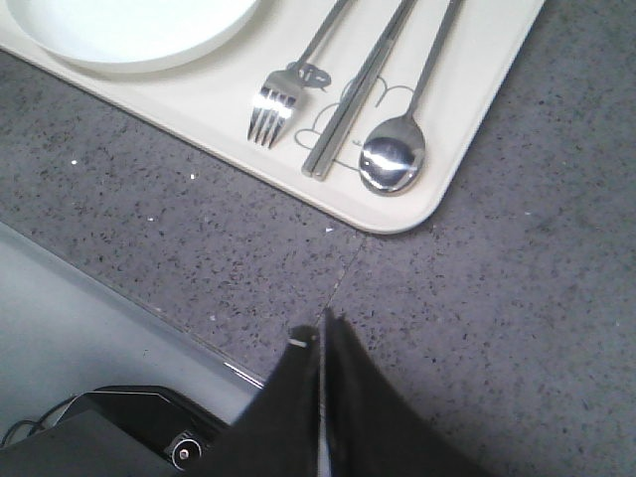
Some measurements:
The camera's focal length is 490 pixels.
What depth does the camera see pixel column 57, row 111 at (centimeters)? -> ~31.4 centimeters
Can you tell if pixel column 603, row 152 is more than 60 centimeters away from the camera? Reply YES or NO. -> NO
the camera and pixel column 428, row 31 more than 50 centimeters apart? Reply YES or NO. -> NO
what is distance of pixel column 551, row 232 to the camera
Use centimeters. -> ~27.3 centimeters
